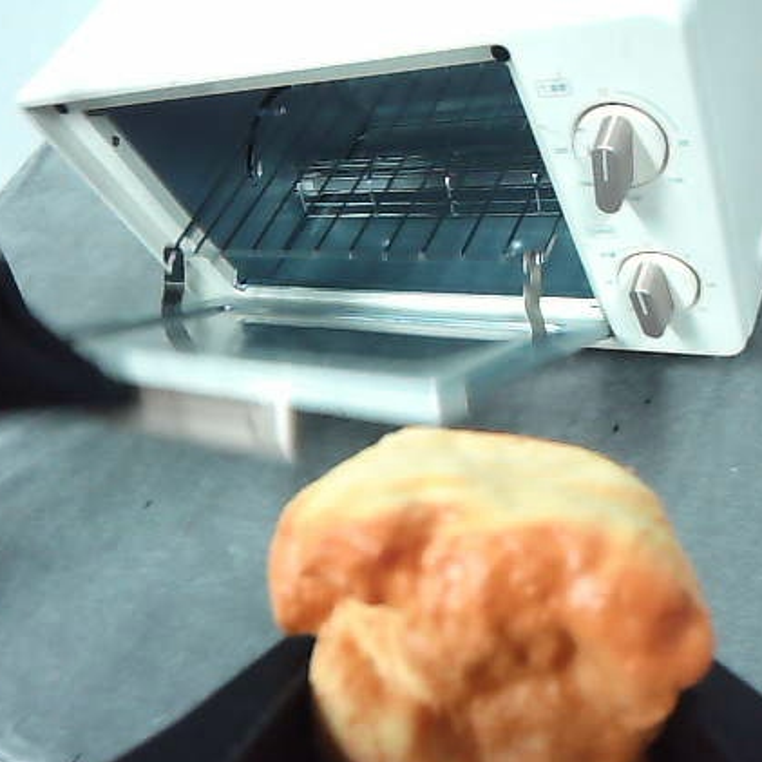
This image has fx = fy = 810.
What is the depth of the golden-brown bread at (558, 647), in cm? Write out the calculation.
Real size ≈ 4.4 cm
Endpoints: (314, 647), (712, 647)
Size in pixels = 712 − 314 = 398 px
Distance from the camera = focal length × real size / size in pixels = 810 × 4.4 / 398 = 9.0 cm
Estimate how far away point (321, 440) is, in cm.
49.5
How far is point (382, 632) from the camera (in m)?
0.086
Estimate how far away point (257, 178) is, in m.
0.548
